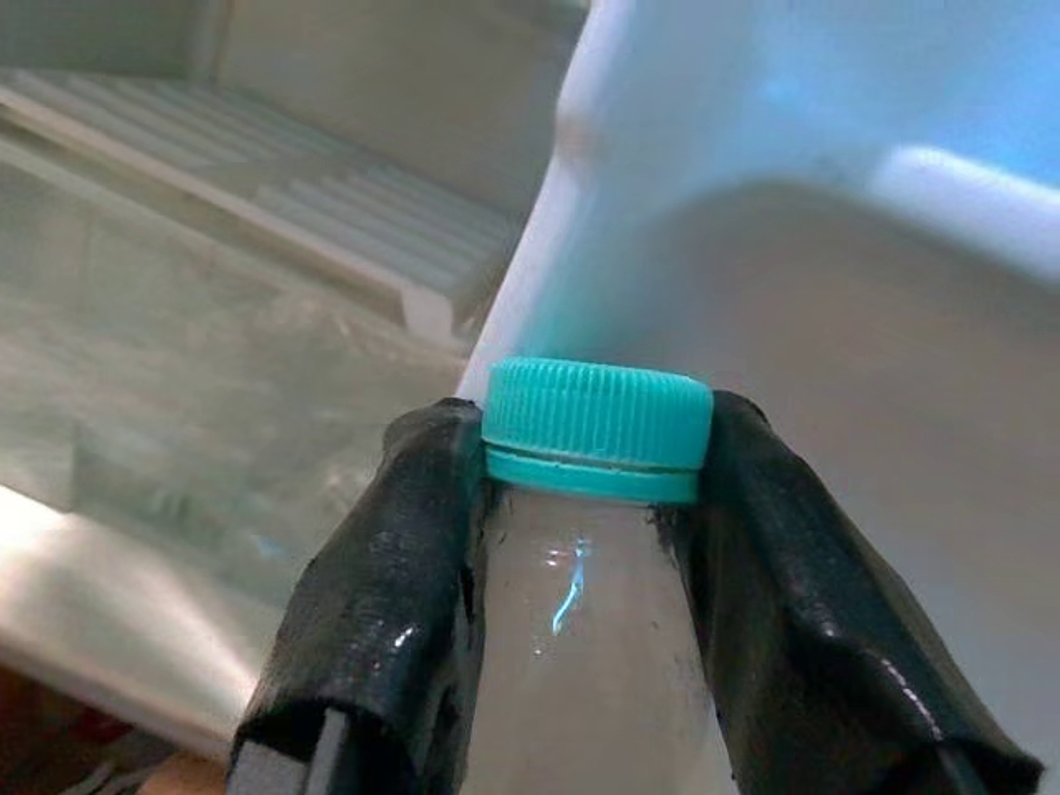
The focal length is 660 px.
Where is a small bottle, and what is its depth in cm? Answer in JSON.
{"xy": [593, 704], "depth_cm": 9.4}
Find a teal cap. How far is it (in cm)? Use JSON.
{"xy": [568, 426], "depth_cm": 8.1}
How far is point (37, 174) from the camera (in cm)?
33.4
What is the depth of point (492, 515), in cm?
8.8
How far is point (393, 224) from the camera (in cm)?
34.7
